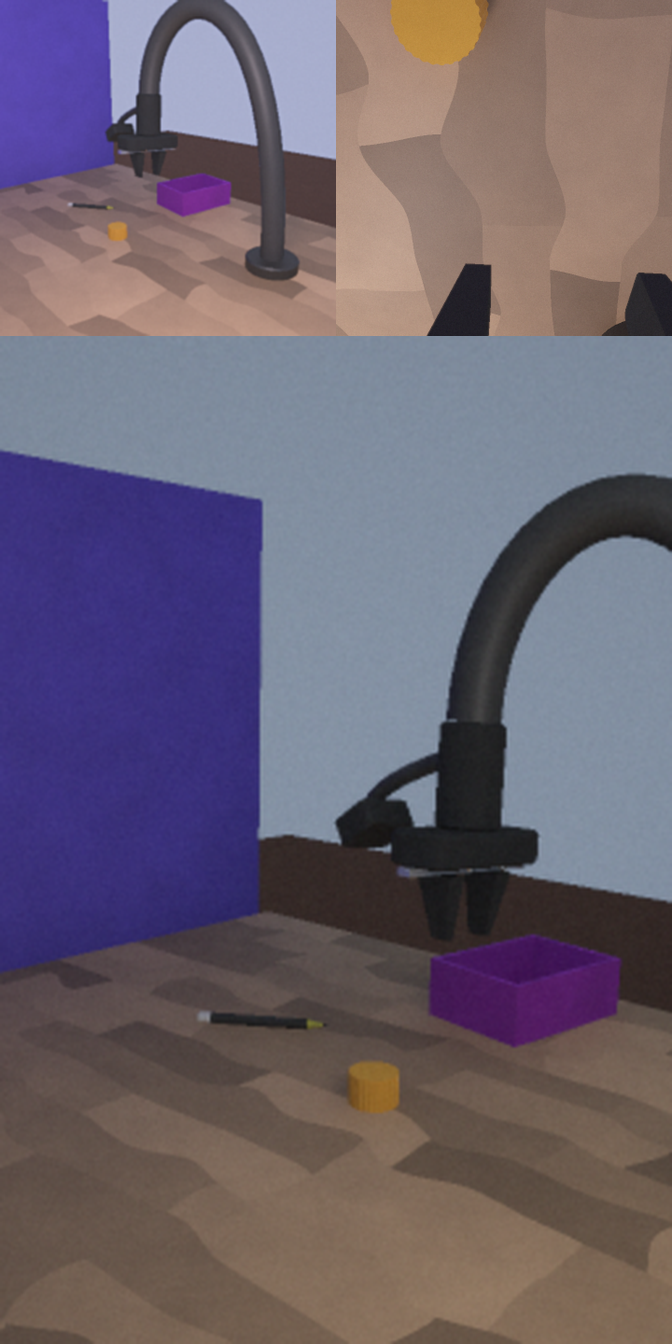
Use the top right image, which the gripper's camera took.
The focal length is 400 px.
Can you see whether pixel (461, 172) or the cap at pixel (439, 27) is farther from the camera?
Pixel (461, 172) is further.
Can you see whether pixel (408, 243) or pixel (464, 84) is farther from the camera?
Pixel (408, 243) is further.
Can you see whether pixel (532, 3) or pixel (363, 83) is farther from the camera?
Pixel (363, 83) is further.
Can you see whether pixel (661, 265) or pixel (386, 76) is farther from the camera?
Pixel (661, 265) is further.
